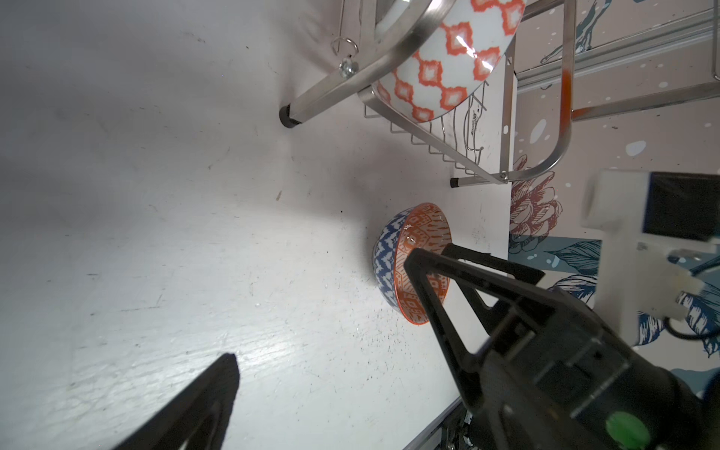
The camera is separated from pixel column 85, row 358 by 5.1 in.
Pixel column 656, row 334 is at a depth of 21.2 in.
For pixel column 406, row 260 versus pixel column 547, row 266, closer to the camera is pixel column 406, row 260.
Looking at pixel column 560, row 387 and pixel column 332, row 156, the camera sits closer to pixel column 560, row 387.
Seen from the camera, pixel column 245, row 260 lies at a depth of 7.3 in.
